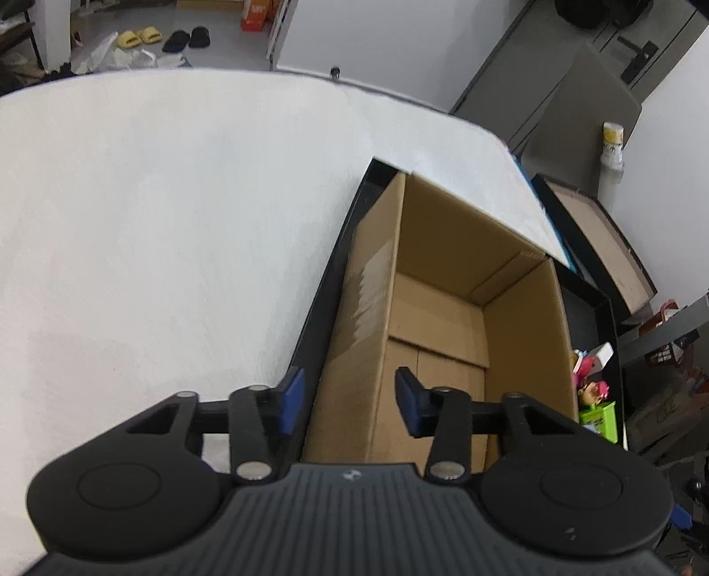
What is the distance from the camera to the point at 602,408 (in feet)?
0.850

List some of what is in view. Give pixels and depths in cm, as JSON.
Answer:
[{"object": "cardboard box", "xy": [443, 310], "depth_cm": 28.6}]

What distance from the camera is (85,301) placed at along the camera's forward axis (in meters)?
0.189

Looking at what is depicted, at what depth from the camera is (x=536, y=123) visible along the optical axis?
0.611 m

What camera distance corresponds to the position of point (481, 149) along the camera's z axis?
1.671 feet

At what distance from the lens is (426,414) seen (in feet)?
0.321

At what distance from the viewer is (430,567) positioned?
0.118 ft

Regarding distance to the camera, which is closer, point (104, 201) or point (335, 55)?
point (104, 201)

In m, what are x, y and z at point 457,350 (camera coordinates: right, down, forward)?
(0.091, 0.046, 0.270)

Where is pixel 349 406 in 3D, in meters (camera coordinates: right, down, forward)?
(0.000, 0.049, 0.140)

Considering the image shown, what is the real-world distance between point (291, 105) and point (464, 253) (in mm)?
307

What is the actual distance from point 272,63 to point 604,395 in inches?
63.62

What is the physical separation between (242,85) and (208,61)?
121.0 cm

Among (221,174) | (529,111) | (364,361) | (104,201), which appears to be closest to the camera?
(364,361)

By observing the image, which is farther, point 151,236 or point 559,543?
point 151,236

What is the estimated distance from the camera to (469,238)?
0.247m

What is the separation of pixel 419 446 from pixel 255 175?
0.282m

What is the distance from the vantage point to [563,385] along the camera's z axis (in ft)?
0.617
